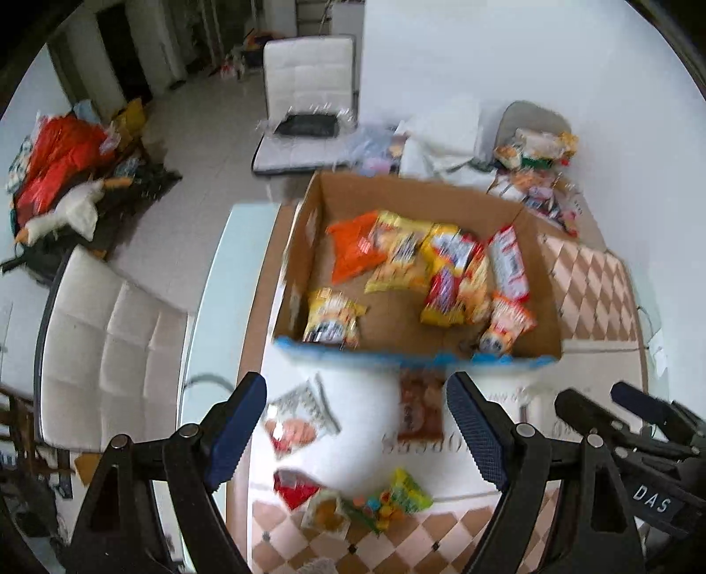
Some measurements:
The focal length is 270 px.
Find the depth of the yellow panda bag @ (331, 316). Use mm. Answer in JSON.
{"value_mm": 341}
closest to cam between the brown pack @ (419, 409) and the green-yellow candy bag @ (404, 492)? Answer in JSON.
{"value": "green-yellow candy bag"}
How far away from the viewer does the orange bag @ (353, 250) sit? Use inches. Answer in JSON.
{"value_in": 14.6}
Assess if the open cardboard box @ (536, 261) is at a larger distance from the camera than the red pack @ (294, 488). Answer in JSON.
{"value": true}
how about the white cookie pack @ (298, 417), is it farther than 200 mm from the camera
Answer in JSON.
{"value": true}
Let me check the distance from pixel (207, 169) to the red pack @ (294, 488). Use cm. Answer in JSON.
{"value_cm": 192.3}
